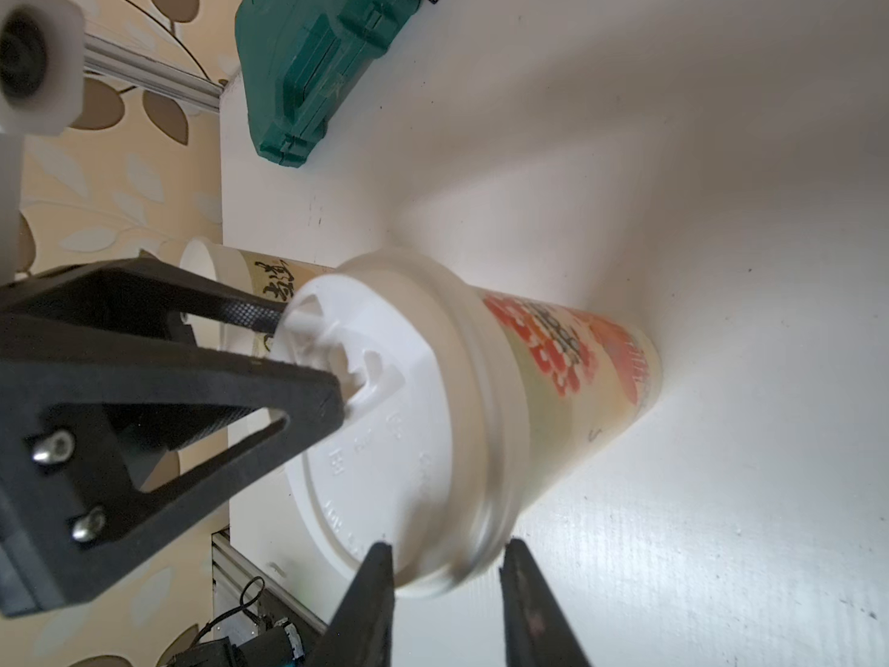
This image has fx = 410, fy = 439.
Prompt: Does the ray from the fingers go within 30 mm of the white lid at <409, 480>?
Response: Yep.

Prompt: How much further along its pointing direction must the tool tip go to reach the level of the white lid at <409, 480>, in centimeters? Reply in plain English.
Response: Ignoring sideways offset, the white lid at <409, 480> is ahead of the fingertips along the tool axis by 1.4 cm.

